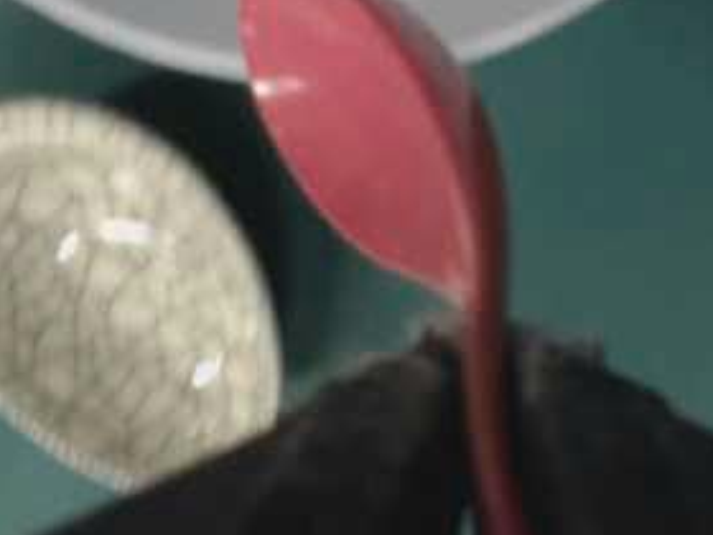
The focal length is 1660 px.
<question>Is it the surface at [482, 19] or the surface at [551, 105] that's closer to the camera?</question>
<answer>surface at [482, 19]</answer>
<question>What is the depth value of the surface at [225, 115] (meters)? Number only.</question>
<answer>0.297</answer>
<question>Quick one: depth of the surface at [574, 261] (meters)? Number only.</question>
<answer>0.298</answer>
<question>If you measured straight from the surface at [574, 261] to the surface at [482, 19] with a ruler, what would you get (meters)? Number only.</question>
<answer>0.085</answer>
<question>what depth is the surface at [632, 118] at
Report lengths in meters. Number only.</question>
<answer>0.286</answer>
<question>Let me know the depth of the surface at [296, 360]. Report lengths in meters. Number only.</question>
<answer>0.314</answer>
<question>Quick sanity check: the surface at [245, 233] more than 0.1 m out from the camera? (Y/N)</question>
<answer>Y.</answer>
